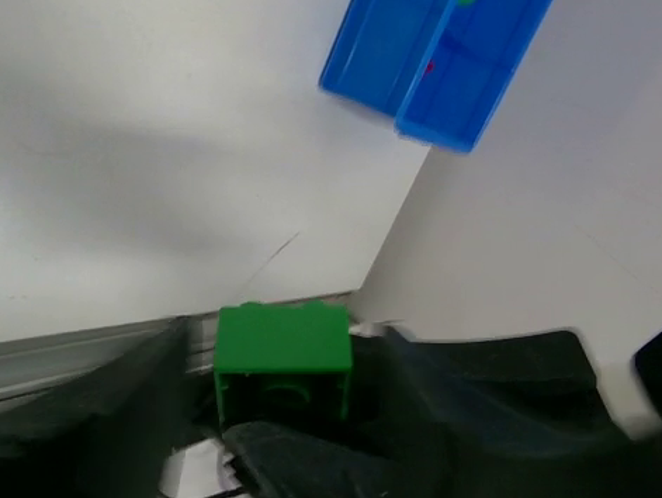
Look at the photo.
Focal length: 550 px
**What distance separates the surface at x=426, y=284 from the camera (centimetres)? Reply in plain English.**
Roughly 76.9 cm from the viewpoint.

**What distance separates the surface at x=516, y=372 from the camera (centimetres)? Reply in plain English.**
Roughly 18.1 cm from the viewpoint.

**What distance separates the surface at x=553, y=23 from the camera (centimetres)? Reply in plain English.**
Roughly 68.4 cm from the viewpoint.

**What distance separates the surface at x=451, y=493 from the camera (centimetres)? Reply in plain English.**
Roughly 7.5 cm from the viewpoint.

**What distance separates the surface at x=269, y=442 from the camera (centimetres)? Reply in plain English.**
Roughly 13.3 cm from the viewpoint.

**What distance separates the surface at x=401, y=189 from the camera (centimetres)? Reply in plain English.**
Roughly 71.2 cm from the viewpoint.

